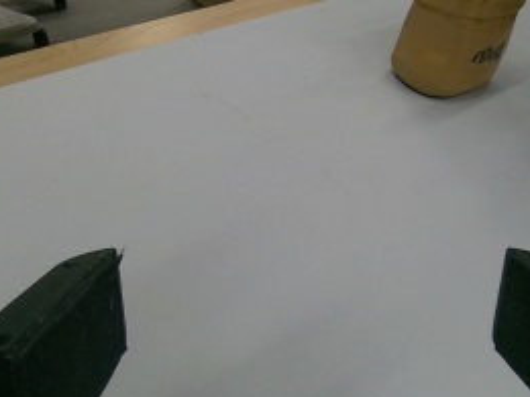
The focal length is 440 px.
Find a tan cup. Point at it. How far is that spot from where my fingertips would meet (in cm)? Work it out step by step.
Where the fingertips would meet: pixel (301, 273), depth ≈ 11.4 cm
Tan cup: pixel (453, 39), depth ≈ 30.6 cm
Ahead = object depth − fingertip depth = 30.6 − 11.4 = 19.2 cm
Right of the fingertips ≈ 12.3 cm
Down from the fingertips ≈ -15.0 cm
Distance = √(ahead² + right² + down²) = √(19.2² + 12.3² + (-15.0)²) = 27.3 cm
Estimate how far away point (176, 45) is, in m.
0.388
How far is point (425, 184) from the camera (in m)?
0.272
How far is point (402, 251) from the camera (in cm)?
23.6
